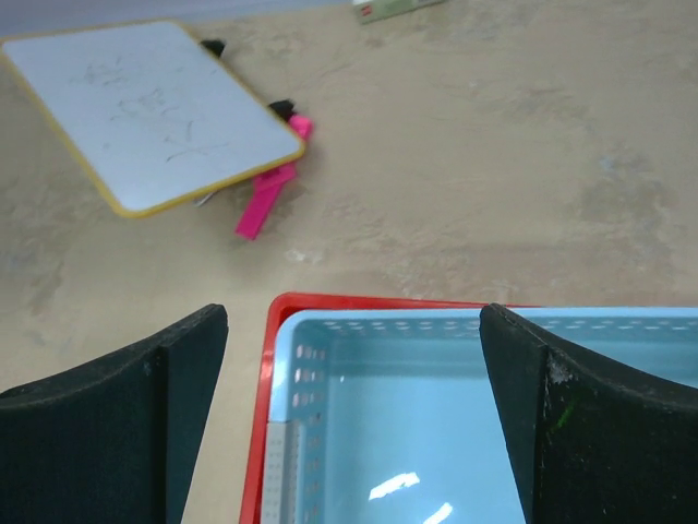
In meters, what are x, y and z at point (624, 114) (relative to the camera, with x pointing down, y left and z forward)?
(-0.165, -0.289, 0.456)

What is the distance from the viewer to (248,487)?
1.159 feet

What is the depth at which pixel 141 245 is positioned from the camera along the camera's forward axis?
1.715 ft

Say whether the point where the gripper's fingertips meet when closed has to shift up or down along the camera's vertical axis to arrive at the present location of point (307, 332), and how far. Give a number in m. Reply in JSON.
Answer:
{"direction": "down", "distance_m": 0.028}

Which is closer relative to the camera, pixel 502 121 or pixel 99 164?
pixel 99 164

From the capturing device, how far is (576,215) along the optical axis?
0.438 meters

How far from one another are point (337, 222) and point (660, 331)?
31.8cm

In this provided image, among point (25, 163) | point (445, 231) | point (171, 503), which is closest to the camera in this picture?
point (171, 503)

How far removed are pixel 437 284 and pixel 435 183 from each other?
113mm

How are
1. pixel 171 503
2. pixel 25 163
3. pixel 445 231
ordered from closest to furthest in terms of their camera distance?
pixel 171 503 → pixel 445 231 → pixel 25 163

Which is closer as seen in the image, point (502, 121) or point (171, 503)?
point (171, 503)

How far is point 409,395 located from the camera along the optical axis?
0.383m

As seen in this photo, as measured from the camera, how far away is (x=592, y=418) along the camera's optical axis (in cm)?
7.9

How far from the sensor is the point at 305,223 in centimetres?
49.1

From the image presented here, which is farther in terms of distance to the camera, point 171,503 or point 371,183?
point 371,183

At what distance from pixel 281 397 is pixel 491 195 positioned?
1.040ft

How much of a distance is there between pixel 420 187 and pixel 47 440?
44.5cm

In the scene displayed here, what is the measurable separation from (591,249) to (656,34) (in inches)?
10.39

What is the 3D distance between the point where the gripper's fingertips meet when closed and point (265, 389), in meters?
0.251

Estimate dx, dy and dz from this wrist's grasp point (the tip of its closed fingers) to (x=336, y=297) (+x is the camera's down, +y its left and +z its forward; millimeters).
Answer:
(10, 16, 230)

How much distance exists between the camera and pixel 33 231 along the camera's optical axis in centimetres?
55.8

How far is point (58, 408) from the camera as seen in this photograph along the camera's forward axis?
0.067 meters

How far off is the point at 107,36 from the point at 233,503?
553 millimetres

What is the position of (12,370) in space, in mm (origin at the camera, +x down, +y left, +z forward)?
(124, 417, 512)

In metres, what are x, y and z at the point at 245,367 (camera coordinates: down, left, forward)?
(0.107, 0.119, 0.462)

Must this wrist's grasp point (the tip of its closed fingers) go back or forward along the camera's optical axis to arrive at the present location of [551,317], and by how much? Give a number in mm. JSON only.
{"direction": "forward", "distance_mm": 95}

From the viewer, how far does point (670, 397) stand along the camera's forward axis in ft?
0.224
